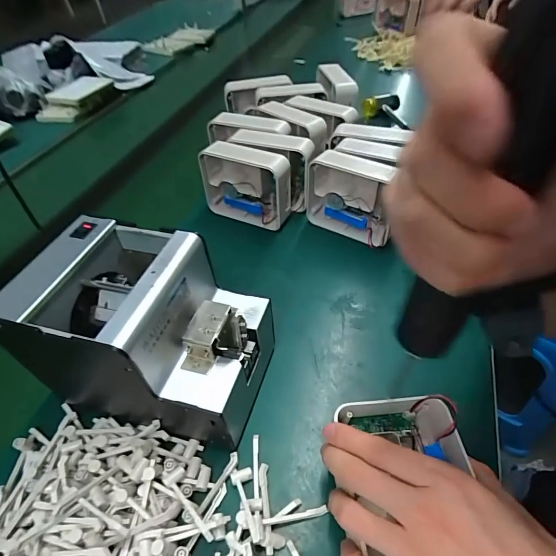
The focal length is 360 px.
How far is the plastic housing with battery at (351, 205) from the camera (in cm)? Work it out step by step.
Edge pixels: (351, 154), (351, 239)
Physical size ≈ 11.8 cm
Size in pixels = 239 - 154 = 85 px
Depth = focal length × physical size / size in pixels = 360 × 11.8 / 85 = 50.0 cm
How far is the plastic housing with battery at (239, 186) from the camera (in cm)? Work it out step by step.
Edge pixels: (202, 184), (290, 184)
Physical size ≈ 12.8 cm
Size in pixels = 290 - 202 = 88 px
Depth = focal length × physical size / size in pixels = 360 × 12.8 / 88 = 52.4 cm
